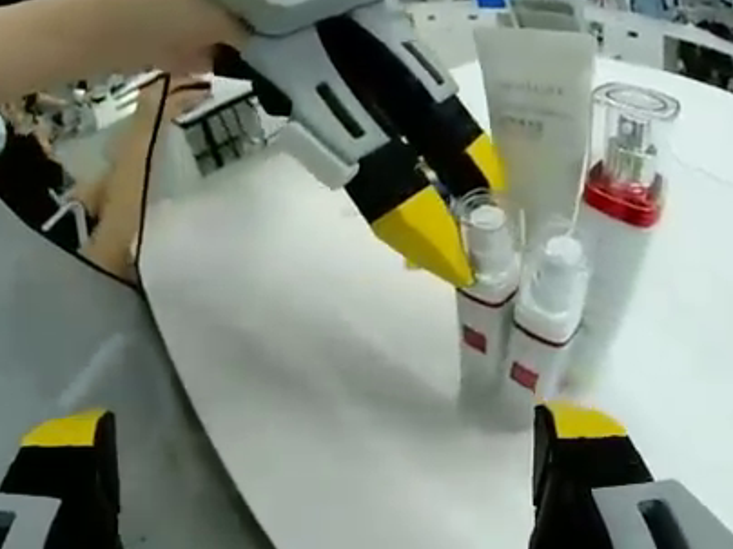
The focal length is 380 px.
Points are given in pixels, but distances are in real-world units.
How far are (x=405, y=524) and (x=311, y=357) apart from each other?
0.448 feet

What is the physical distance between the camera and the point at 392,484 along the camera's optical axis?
19.0 centimetres

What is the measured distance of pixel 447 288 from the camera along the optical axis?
0.973 feet

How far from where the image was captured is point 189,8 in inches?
4.89

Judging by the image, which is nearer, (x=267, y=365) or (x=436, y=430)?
(x=436, y=430)

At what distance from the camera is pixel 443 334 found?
26.4 centimetres

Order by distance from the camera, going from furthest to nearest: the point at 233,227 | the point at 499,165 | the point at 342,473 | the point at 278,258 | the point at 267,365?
the point at 233,227 > the point at 278,258 > the point at 267,365 > the point at 342,473 > the point at 499,165

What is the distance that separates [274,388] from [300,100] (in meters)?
0.192

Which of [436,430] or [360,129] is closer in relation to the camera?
[360,129]

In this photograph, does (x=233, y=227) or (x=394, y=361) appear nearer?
(x=394, y=361)

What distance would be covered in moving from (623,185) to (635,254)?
31mm

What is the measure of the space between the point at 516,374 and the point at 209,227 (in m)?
0.394

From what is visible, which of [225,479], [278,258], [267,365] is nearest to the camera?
[225,479]

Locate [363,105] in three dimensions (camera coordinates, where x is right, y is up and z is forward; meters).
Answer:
(0.000, 0.068, 0.144)

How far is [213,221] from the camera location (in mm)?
451

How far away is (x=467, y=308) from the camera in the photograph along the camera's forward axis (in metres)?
0.181

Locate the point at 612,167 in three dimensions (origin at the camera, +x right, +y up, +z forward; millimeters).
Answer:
(106, 43, 135)

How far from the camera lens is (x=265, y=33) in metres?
0.121

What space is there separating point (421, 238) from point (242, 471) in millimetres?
176

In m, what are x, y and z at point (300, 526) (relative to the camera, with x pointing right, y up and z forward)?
(-0.032, -0.139, 0.176)

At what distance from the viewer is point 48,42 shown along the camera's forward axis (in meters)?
0.116

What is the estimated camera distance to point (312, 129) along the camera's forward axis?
13.3 cm

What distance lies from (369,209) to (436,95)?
0.066m
